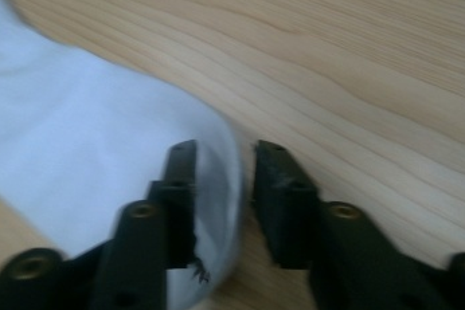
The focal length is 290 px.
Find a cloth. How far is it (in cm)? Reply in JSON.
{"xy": [42, 121], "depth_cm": 14.7}
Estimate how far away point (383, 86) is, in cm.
12.6
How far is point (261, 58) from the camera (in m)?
0.139
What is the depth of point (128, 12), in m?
0.160
